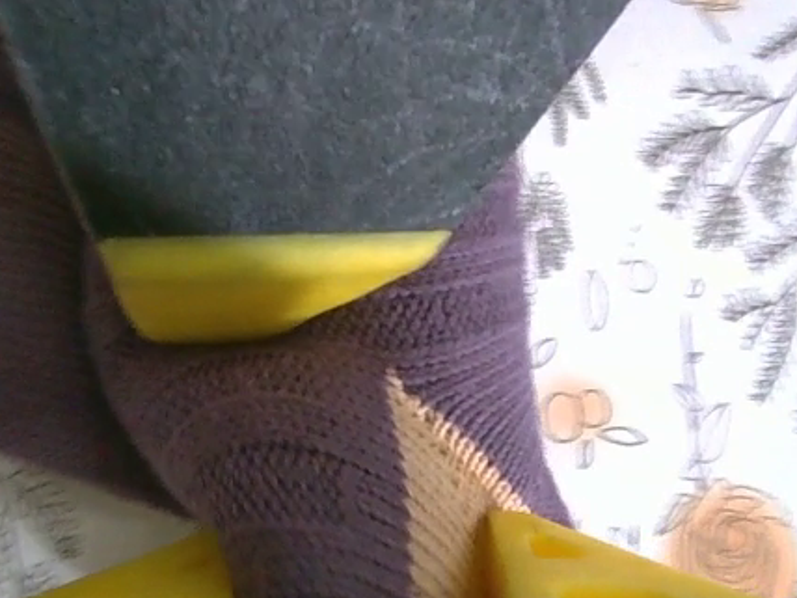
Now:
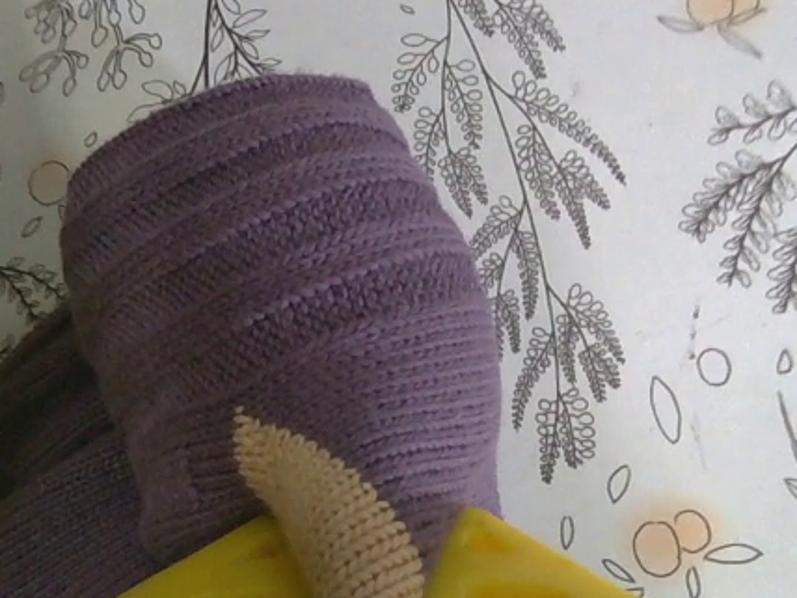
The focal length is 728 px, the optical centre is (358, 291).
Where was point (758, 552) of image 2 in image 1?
[643, 439]
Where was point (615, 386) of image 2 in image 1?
[559, 268]
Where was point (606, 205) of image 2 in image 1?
[585, 116]
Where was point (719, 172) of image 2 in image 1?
[675, 121]
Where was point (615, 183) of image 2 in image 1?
[597, 101]
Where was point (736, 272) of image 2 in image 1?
[675, 205]
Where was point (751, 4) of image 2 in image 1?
[728, 0]
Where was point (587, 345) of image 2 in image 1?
[543, 227]
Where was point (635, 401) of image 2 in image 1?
[573, 286]
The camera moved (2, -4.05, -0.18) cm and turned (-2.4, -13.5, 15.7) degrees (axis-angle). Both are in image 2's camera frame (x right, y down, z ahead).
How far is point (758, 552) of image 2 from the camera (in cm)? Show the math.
In image 1: (643, 439)
Lens distortion: small
Without the rotation = (643, 439) rotated by (2.4, 13.5, -15.7) degrees = (892, 307)
Disparity in y = 307 − 552 = -245 px
Pixels from centre = 307 − 291 = 16 px
Depth = (focal length × move down − pixels from centre × move ahead) / disparity = (728 × (-4.05) − 16 × (-0.18)) / (-245) = (-2948.4 − (-2.88)) / (-245) = -2945.52 / (-245) = 12.0 cm
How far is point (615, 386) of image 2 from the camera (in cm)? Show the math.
In image 1: (559, 268)
Lens distortion: small
Without the rotation = (559, 268) rotated by (2.4, 13.5, -15.7) degrees = (739, 150)
Disparity in y = 150 − 386 = -236 px
Pixels from centre = 150 − 291 = -141 px
Depth = (focal length × move down − pixels from centre × move ahead) / disparity = (728 × (-4.05) − (-141) × (-0.18)) / (-236) = (-2948.4 − 25.38) / (-236) = -2973.78 / (-236) = 12.6 cm
